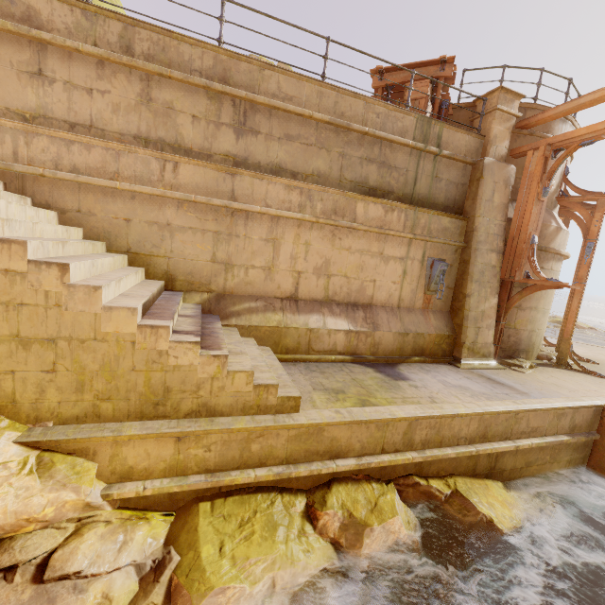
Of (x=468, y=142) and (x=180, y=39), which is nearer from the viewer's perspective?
(x=180, y=39)

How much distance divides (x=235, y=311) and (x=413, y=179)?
5.36 metres

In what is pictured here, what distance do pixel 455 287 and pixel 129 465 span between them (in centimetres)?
802

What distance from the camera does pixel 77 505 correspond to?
3.24 metres

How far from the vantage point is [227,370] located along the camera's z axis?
12.9ft

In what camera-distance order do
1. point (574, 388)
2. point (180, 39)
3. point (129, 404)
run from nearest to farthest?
point (129, 404), point (180, 39), point (574, 388)

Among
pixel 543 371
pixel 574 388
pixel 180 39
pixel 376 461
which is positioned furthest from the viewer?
pixel 543 371

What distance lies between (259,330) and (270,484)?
9.43ft

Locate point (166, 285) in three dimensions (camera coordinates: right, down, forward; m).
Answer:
(-2.67, -0.34, 5.96)

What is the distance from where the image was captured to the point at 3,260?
301 centimetres

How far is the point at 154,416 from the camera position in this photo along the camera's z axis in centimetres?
374

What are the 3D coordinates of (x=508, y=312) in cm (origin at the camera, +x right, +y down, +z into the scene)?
(557, 27, 820)

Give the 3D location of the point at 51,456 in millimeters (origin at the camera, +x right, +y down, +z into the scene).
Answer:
(-2696, 1650, 3250)

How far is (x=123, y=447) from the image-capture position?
3.52 meters

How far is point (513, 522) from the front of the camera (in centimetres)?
494

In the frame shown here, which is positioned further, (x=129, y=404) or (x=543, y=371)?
(x=543, y=371)

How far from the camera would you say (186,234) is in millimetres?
5906

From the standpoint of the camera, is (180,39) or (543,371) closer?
(180,39)

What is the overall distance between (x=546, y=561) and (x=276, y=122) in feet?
31.4

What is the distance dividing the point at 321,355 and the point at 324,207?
329 centimetres

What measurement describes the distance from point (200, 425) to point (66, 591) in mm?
1753

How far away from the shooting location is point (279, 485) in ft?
14.0

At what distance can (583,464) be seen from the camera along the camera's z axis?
661cm
